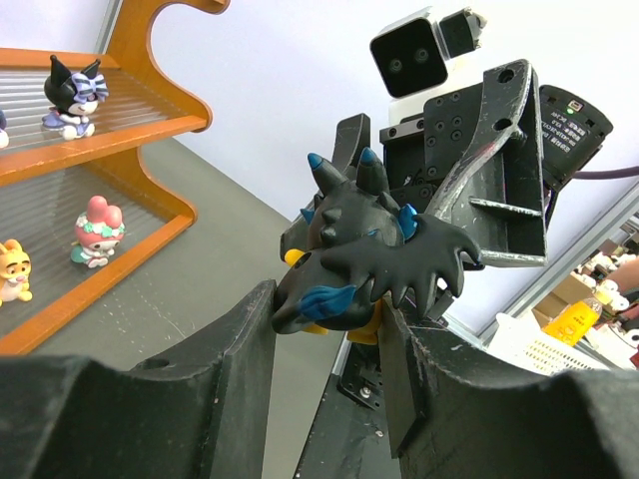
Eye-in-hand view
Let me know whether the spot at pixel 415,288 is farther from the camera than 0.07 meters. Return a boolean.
true
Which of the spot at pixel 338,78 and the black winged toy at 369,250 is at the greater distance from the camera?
the spot at pixel 338,78
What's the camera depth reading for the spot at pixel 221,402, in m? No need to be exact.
roughly 0.07 meters
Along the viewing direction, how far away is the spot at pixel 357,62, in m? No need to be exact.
roughly 0.72 meters
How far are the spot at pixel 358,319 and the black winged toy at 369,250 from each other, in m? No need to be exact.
roughly 0.02 meters
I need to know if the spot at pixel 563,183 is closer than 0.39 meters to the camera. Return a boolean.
true
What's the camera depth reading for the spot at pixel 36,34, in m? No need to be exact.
roughly 0.69 meters
